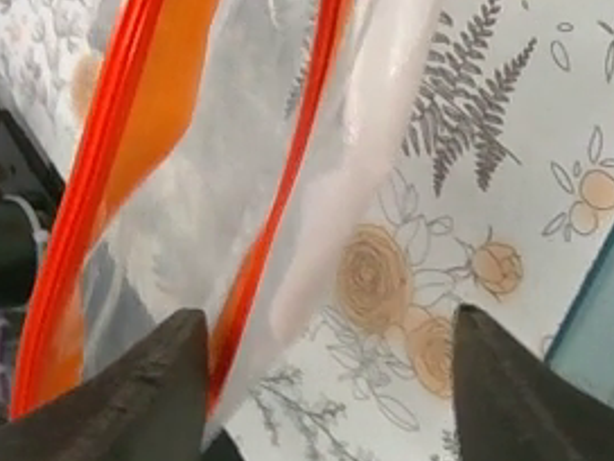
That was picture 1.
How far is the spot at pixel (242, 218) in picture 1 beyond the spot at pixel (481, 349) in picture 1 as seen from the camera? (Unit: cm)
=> Depth difference is 25.2 cm.
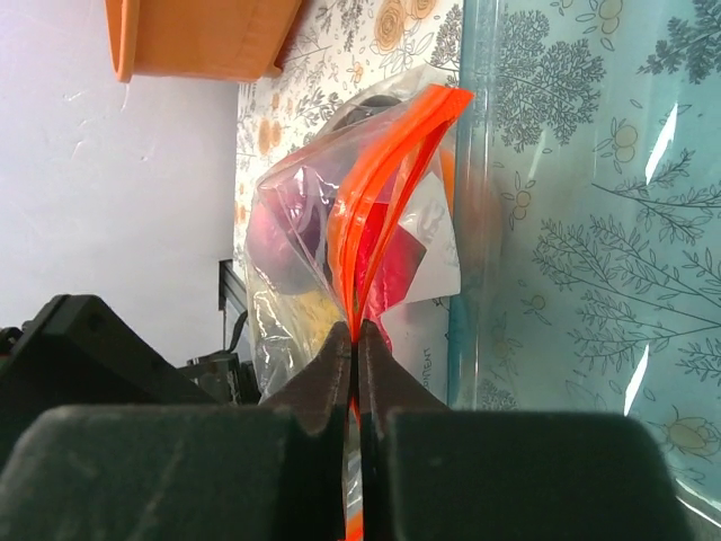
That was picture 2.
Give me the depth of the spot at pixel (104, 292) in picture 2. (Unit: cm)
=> About 68.4 cm.
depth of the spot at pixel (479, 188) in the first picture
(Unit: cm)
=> Maybe 28.1 cm.
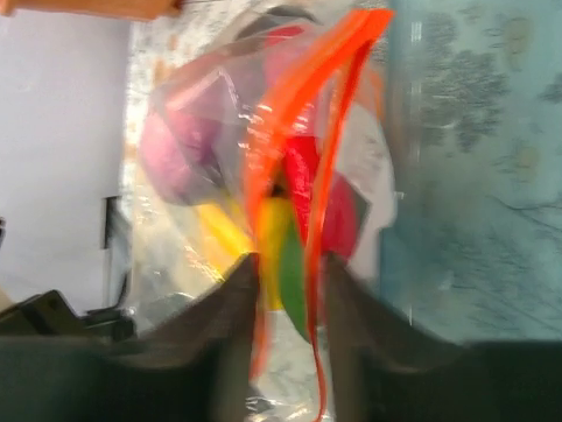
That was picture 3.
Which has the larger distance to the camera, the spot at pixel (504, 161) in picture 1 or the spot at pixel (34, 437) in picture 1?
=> I'd go with the spot at pixel (504, 161) in picture 1.
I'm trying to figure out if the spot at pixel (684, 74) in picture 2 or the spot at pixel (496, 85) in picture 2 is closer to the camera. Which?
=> The nearer one is the spot at pixel (684, 74) in picture 2.
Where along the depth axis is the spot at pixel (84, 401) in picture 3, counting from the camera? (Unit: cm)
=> Roughly 3.6 cm.
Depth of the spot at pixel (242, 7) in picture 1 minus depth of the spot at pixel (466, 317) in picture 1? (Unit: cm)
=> 22.1 cm farther.
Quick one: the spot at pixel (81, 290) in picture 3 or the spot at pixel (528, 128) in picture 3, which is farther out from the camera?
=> The spot at pixel (81, 290) in picture 3 is the more distant one.
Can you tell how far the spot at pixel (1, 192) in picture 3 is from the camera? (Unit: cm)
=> 66.2 cm from the camera.
